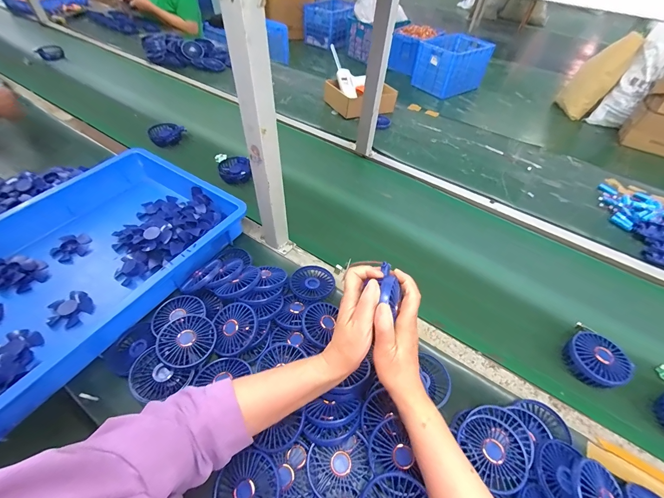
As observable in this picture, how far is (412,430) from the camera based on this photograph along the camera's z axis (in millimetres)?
333

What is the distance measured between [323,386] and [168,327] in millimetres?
287

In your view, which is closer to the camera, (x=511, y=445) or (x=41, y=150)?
(x=511, y=445)

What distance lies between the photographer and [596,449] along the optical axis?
1.456ft

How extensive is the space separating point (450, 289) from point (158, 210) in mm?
701

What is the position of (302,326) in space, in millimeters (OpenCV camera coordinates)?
(-50, 132, 519)

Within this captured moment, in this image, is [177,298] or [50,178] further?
[50,178]

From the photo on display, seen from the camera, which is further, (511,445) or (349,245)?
(349,245)

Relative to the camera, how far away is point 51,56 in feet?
3.937

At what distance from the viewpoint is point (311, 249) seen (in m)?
0.767

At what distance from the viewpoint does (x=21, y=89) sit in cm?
88.4

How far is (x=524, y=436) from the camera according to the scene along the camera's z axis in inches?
16.52

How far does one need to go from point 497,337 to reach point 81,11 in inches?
94.39

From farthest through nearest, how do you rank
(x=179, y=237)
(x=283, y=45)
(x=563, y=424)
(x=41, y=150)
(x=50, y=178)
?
(x=283, y=45), (x=41, y=150), (x=50, y=178), (x=179, y=237), (x=563, y=424)

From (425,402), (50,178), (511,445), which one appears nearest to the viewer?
(425,402)

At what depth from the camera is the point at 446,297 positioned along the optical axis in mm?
736

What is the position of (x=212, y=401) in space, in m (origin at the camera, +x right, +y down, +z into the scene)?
(-0.139, 0.177, 0.356)

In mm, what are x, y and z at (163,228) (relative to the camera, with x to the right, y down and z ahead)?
(-331, -40, 601)

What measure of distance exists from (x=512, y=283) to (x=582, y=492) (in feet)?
1.287

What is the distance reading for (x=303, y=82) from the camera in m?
1.267

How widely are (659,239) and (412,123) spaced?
0.721 meters

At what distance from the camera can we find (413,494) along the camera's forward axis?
1.194 ft

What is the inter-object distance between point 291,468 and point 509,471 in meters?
0.283
